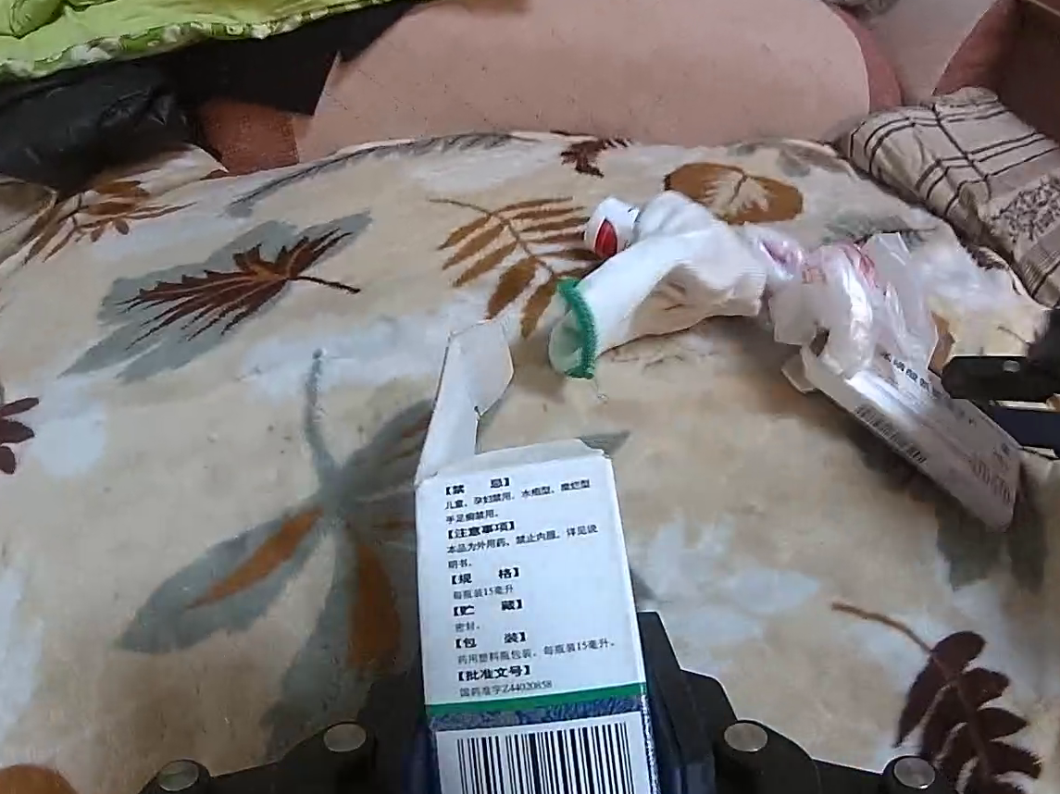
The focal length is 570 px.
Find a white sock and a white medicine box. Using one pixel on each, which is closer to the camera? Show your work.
White sock: at (643, 283), depth ≈ 17.2 cm
White medicine box: at (528, 570), depth ≈ 8.7 cm
Comparison: 8.7 < 17.2
Answer: white medicine box
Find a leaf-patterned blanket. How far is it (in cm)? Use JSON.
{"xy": [88, 422], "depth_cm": 16.9}
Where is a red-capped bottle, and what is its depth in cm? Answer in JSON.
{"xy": [611, 228], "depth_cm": 24.3}
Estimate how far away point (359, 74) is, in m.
0.354
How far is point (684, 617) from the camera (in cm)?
15.1
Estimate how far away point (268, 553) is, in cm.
14.7
